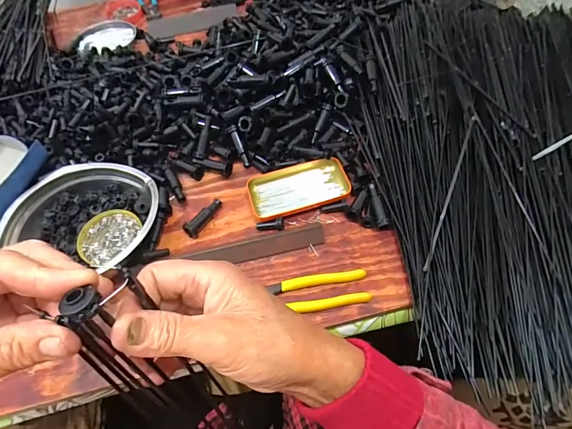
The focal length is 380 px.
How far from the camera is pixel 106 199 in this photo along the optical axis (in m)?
0.55

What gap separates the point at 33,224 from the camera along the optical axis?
1.786 feet

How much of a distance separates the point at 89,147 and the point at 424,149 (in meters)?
0.51

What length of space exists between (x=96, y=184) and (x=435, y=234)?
0.48 metres

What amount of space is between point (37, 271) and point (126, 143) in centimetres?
45.8

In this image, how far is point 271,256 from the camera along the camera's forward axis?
1.700 ft

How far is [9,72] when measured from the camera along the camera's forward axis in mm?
700

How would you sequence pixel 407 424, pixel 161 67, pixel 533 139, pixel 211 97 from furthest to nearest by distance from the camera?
pixel 161 67 > pixel 211 97 > pixel 533 139 > pixel 407 424

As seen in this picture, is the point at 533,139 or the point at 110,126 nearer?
the point at 533,139

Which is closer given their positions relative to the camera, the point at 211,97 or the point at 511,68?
the point at 511,68

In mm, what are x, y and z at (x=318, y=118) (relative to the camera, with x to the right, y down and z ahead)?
(52, -155, 616)

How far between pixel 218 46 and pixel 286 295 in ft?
1.73

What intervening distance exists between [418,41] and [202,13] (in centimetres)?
52.1

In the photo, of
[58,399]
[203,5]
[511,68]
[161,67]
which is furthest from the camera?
[203,5]

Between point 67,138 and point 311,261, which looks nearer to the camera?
point 311,261

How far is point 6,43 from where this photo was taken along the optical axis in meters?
0.78

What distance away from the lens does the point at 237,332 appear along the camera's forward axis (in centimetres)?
21.0

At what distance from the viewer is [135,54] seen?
0.80m

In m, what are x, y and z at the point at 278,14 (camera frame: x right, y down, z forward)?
(-0.017, -0.422, 0.805)

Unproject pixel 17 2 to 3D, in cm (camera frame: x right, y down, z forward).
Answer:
(-67.8, -53.6, 96.2)

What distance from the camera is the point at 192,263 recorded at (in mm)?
236

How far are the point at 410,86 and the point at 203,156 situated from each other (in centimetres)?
34.4

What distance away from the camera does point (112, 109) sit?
615 millimetres
